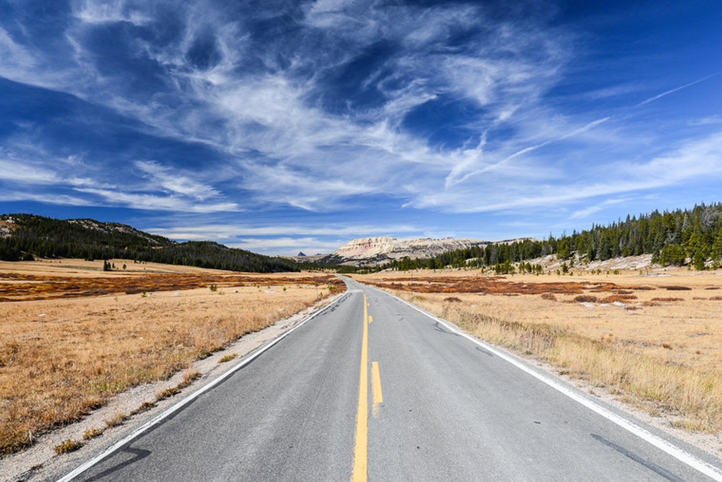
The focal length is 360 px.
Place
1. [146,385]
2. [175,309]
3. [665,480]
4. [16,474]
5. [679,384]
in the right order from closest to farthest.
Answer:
[665,480] → [16,474] → [679,384] → [146,385] → [175,309]

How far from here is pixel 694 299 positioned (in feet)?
118

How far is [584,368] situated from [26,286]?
8871 cm

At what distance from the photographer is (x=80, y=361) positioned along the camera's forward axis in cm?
1152

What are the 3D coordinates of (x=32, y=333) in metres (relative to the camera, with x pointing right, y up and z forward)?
(-15.99, -4.70, 18.39)

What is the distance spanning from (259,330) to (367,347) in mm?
7538

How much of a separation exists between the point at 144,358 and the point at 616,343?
18153 mm

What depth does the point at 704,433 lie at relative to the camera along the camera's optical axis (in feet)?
16.3

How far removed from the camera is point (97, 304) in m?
37.1

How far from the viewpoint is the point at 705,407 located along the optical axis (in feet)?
18.6

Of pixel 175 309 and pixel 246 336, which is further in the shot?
pixel 175 309

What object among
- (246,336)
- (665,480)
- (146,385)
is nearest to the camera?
(665,480)

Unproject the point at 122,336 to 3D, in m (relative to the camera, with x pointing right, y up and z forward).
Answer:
(-10.33, -4.33, 16.19)

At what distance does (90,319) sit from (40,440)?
73.7 ft

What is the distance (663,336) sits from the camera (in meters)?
17.2

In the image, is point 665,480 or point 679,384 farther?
point 679,384

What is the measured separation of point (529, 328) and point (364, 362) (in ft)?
29.3

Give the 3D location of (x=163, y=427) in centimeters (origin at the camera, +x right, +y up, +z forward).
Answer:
(-332, -321, 609)

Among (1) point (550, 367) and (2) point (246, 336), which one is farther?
(2) point (246, 336)

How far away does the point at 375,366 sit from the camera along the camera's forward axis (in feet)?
31.8

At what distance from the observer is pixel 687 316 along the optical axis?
24.7m

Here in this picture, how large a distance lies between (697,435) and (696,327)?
20.7 meters

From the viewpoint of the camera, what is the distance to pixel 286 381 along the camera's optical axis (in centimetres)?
855
